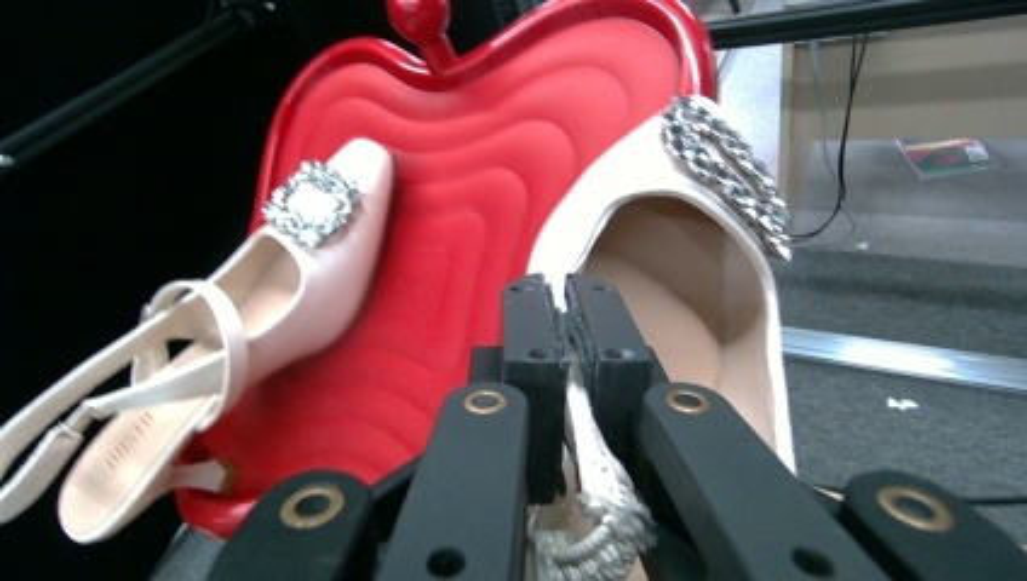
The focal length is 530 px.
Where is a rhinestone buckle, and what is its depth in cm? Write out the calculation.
Location: (308, 209)
Edge pixels: (283, 234), (340, 177)
Apparent span = √((340 - 283)² + (234 - 177)²) = 81 px
Real span ≈ 3.9 cm
Depth = focal length × real span / apparent span = 530 × 3.9 / 81 = 25.5 cm
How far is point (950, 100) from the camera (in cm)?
110.3
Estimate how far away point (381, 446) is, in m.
0.256
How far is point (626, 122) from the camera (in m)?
0.225
